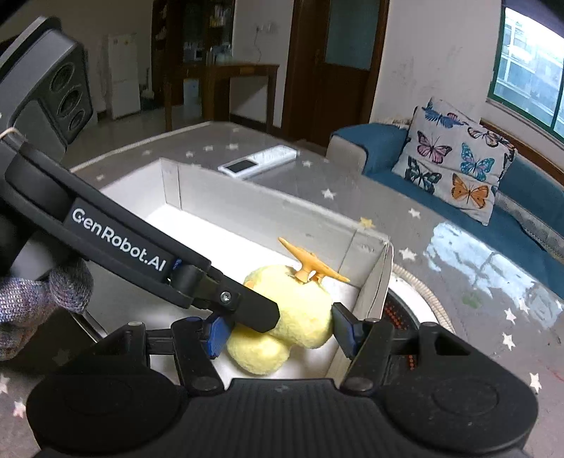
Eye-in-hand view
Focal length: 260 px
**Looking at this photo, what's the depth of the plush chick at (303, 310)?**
approximately 13.5 centimeters

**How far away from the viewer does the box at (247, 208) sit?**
approximately 27.0 centimeters

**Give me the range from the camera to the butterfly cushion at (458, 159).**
approximately 111.1 centimeters

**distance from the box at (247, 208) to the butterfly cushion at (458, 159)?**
approximately 135.5 centimeters

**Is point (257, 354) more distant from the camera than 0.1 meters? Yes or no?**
yes

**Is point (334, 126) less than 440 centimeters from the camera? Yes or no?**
yes

